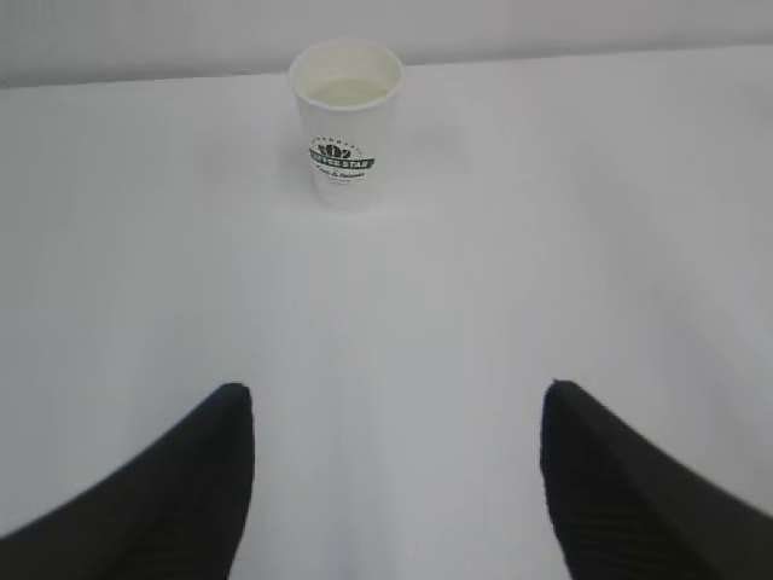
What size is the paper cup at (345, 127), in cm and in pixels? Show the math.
Real span ≈ 13.2 cm
Endpoints: (345, 40), (345, 208)
Apparent span = 208 − 40 = 168 px
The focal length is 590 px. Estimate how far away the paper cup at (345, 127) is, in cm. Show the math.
Distance = focal length × real span / apparent span = 590 × 13.2 / 168 = 46.4 cm
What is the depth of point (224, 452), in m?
0.10
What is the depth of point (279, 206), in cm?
51.0
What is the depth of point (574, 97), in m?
0.61
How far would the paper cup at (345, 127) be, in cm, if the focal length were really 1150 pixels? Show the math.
Distance = focal length × real span / apparent span = 1150 × 13.2 / 168 = 90.4 cm
